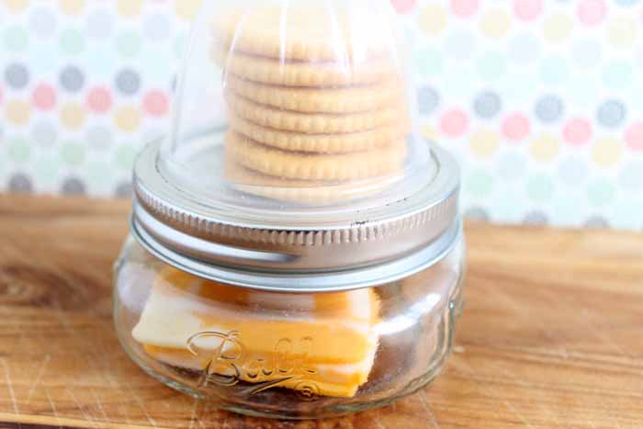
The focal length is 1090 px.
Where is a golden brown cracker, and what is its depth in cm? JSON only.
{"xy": [303, 71], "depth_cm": 29.1}
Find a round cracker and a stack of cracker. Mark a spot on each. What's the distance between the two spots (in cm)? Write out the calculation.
Round cracker: pixel (315, 161), depth ≈ 29.5 cm
Stack of cracker: pixel (310, 104), depth ≈ 29.1 cm
Difference across the image ≈ 1.5 cm
Depth difference = 29.5 - 29.1 = 0.4 cm
Total distance = √(difference across the image² + depth difference²) = √(1.5² + 0.4²) = 1.6 cm
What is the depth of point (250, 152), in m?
0.301
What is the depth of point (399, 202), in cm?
30.1
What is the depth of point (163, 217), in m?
0.299
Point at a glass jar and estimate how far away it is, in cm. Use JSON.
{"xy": [287, 337], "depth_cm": 28.8}
